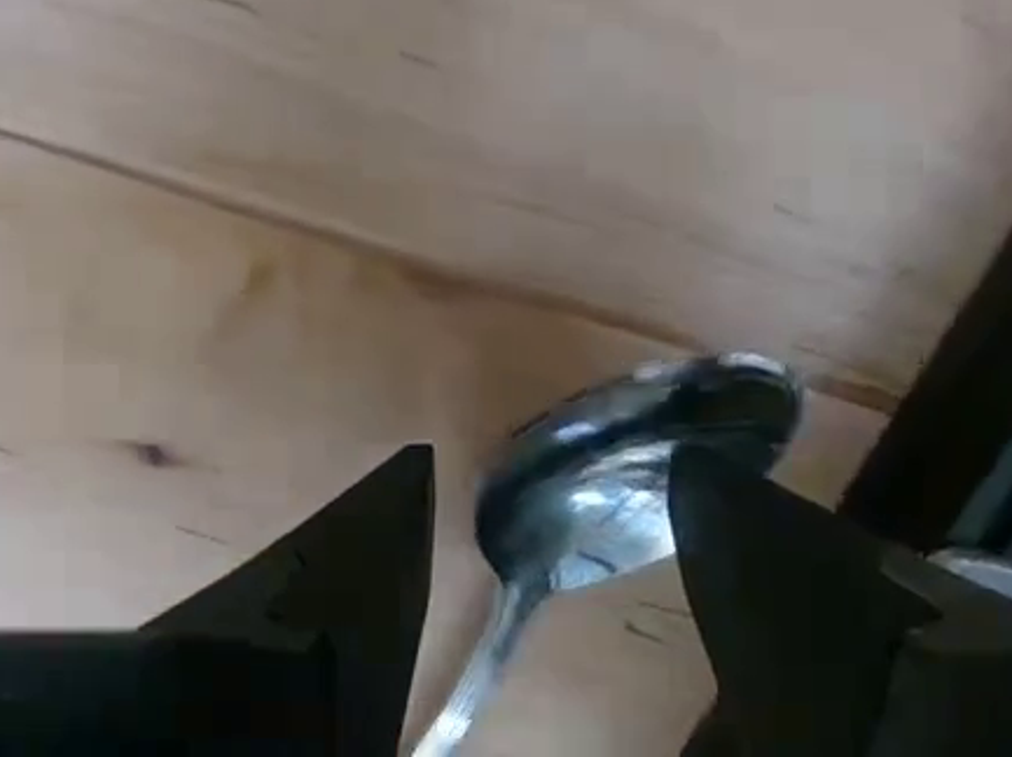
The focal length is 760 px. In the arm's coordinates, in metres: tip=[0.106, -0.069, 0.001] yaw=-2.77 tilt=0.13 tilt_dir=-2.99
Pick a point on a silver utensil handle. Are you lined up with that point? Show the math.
Silver utensil handle: at (524, 594)
Going straight down, the gripper lands at: (541, 442)
Offset right in the image ≈ -0.001 m
Offset up in the image ≈ -0.031 m
Image right, in the arm's axes = (cos(yaw), sin(yaw)) = (cos(-2.77), sin(-2.77)) = (-0.932, -0.363)
Image up, in the arm's axes = (-sin(yaw), cos(yaw)) = (0.363, -0.932)
Move = offset right * image right + offset up * image up = -0.001 * (-0.932, -0.363) + (-0.031) * (0.363, -0.932) = (-0.010, 0.029) m
New position = tip + move = (0.106, -0.069) + (-0.010, 0.029) = (0.096, -0.040) m
Distance to move = sqrt((-0.010)^2 + 0.029^2) = 0.031 m
Lined up (within 0.02 m)? 0.031 >= 0.02, so no
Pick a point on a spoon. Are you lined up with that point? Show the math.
Spoon: at (571, 515)
Going straight down, the gripper lands at: (541, 442)
Offset right in the image ≈ 0.005 m
Offset up in the image ≈ -0.013 m
Image right, in the arm's axes = (cos(yaw), sin(yaw)) = (cos(-2.77), sin(-2.77)) = (-0.932, -0.363)
Image up, in the arm's axes = (-sin(yaw), cos(yaw)) = (0.363, -0.932)
Move = offset right * image right + offset up * image up = 0.005 * (-0.932, -0.363) + (-0.013) * (0.363, -0.932) = (-0.009, 0.010) m
New position = tip + move = (0.106, -0.069) + (-0.009, 0.010) = (0.097, -0.059) m
Distance to move = sqrt((-0.009)^2 + 0.010^2) = 0.013 m
Lined up (within 0.02 m)? 0.013 < 0.02, so yes
